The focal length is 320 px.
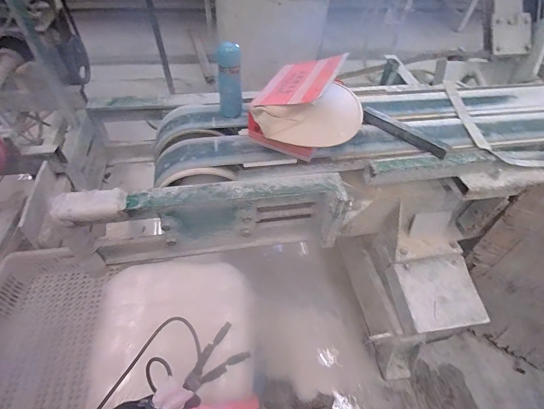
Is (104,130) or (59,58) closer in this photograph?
(104,130)

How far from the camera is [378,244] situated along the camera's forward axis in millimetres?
1184

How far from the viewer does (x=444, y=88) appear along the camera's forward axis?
3.702 ft

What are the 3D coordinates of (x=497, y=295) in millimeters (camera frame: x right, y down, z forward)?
(825, 331, 1185)

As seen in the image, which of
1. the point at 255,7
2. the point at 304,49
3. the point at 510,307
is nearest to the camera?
the point at 510,307

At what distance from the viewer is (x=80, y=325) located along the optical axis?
3.564 ft

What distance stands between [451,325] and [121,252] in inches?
40.82

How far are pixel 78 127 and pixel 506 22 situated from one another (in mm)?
1881

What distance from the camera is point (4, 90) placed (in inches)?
56.86

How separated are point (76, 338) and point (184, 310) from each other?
57.2cm

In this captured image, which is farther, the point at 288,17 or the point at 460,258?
the point at 288,17

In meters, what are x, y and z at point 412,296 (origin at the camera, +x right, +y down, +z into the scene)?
(0.462, 0.301, 1.056)

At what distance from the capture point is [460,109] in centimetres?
105.1

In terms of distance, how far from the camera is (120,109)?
3.486ft

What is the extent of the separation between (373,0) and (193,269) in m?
2.292

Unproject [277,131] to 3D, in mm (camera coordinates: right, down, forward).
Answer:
(12, -172, 754)

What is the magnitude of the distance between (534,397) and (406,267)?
2.464ft

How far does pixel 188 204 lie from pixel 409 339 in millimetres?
876

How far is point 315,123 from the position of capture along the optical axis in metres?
0.781

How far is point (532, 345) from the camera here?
123.7 centimetres

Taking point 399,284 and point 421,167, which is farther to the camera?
point 399,284

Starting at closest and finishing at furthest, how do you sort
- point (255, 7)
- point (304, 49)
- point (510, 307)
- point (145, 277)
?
point (145, 277) < point (510, 307) < point (255, 7) < point (304, 49)

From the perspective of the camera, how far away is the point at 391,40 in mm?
2435
